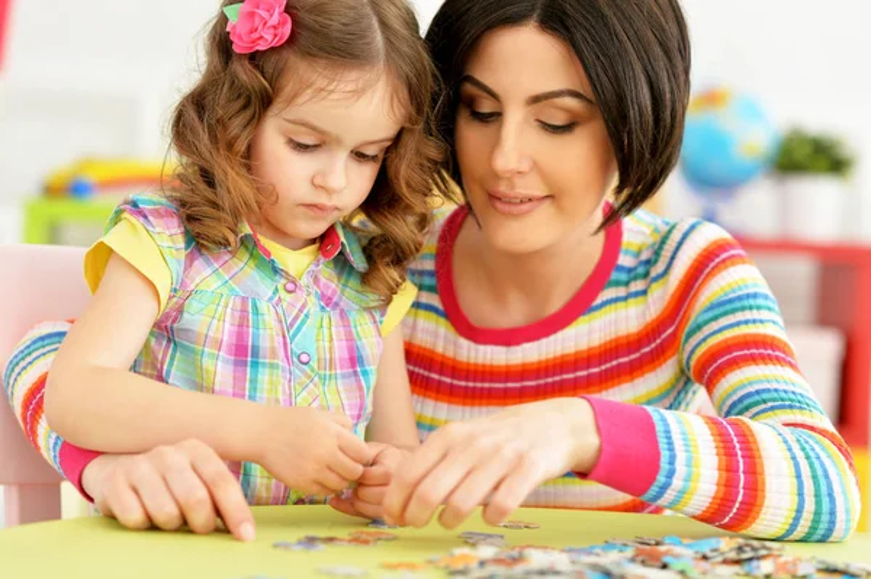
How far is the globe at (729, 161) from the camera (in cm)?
318.4
